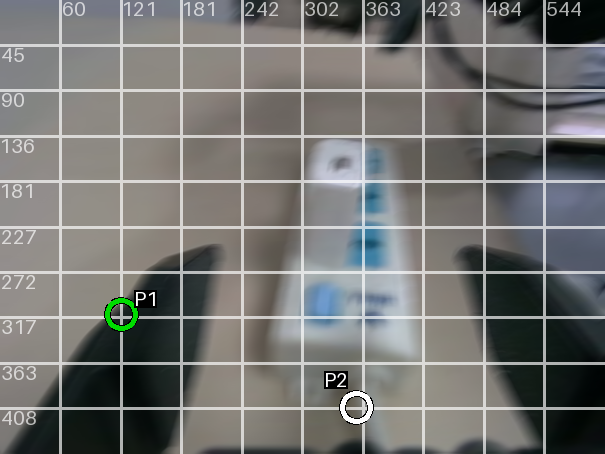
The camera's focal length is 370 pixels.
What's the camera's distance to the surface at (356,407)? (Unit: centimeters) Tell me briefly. Somewhere near 15.4 cm.
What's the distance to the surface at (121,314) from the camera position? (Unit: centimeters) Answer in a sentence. It's roughly 6.6 cm from the lens.
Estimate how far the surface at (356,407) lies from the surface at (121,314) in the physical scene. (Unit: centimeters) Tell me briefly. Around 11.9 cm.
